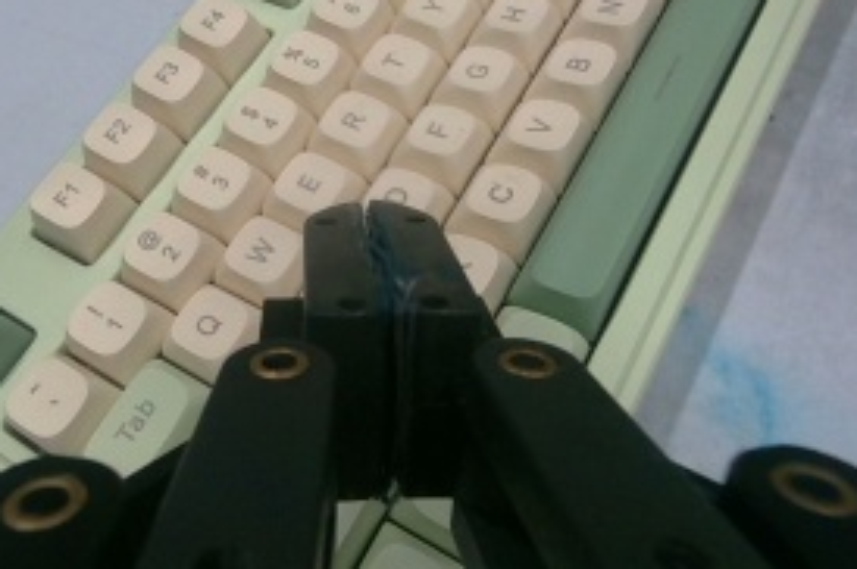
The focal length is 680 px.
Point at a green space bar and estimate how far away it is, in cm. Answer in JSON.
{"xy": [580, 264], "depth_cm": 12.8}
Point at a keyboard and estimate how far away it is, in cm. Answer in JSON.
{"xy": [514, 79], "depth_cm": 15.1}
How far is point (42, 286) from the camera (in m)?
0.15
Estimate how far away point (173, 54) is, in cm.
16.2
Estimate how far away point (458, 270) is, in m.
0.09
